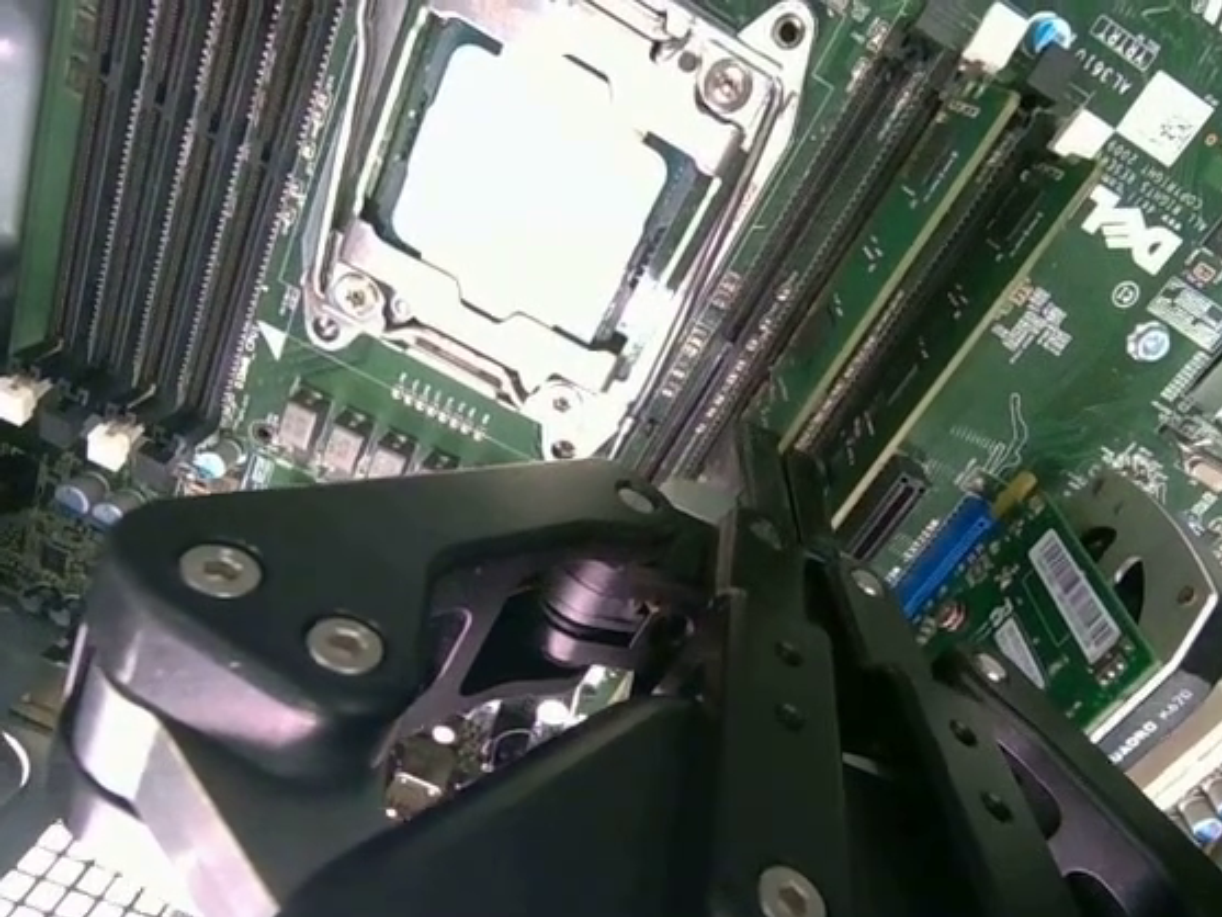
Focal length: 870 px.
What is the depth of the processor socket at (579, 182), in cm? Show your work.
True span ≈ 7.0 cm
Edge pixels: (381, 84), (725, 254)
Span in pixels = √((725 − 381)² + (254 − 84)²) = 384 px
Distance from the camera = focal length × true span ÷ span in pixels = 870 × 7.0 ÷ 384 = 15.9 cm
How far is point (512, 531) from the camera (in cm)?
9.8
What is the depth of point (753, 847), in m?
0.068
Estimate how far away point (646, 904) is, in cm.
6.7
